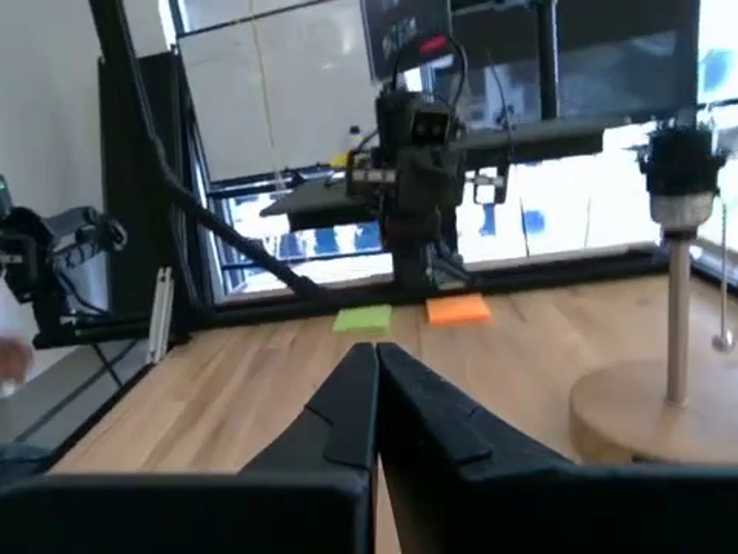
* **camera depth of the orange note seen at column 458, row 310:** 680 mm
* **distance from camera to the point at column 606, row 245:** 812 mm
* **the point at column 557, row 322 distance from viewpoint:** 613 mm
